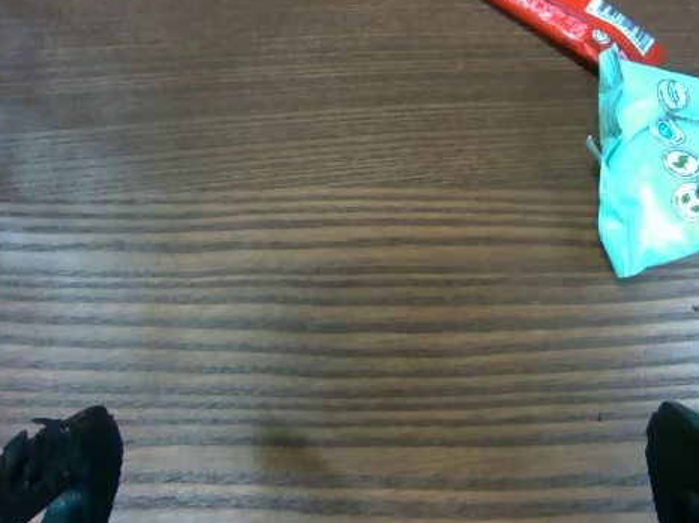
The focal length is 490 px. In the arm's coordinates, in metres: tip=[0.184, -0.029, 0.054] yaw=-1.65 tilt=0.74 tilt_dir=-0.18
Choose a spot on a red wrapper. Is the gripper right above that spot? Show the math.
Red wrapper: pixel (569, 14)
Where the gripper would land: (374, 419)
Gap right in the picture ≈ 0.078 m
Gap up in the picture ≈ 0.164 m
Picture right, in the arm's axes = (cos(yaw), sin(yaw)) = (cos(-1.65), sin(-1.65)) = (-0.079, -0.997)
Picture up, in the arm's axes = (-sin(yaw), cos(yaw)) = (0.997, -0.079)
Move = gap right × picture right + gap up × picture up = 0.078 × (-0.079, -0.997) + 0.164 × (0.997, -0.079) = (0.157, -0.091) m
New position = tip + move = (0.184, -0.029) + (0.157, -0.091) = (0.341, -0.120) m
Distance to move = √(0.157² + (-0.091)²) = 0.181 m
Lined up (within 0.02 m)? 0.181 ≥ 0.02, so no
